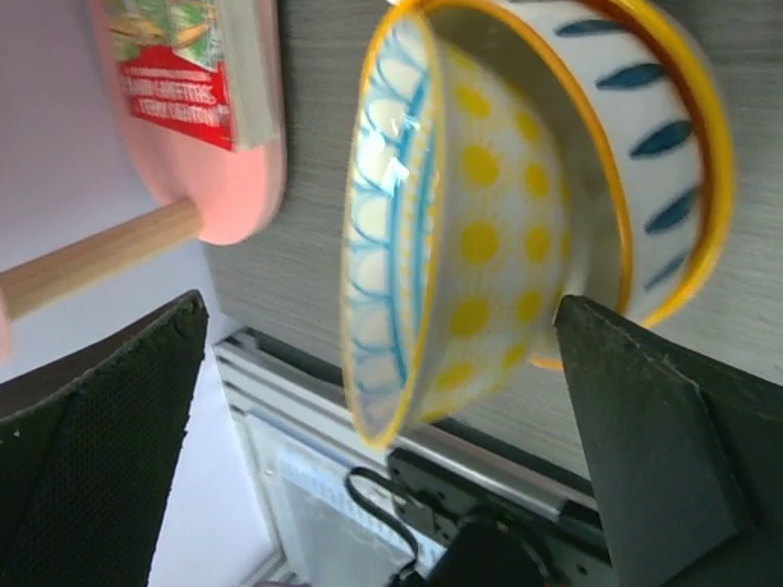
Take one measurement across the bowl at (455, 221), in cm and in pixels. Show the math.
Actual size ~ 8.6 cm
Edge pixels: (449, 413), (465, 54)
Size in pixels = sqrt((465 - 449)**2 + (413 - 54)**2) = 359 px
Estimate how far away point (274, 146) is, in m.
0.349
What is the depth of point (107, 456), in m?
0.094
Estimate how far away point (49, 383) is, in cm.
8.9
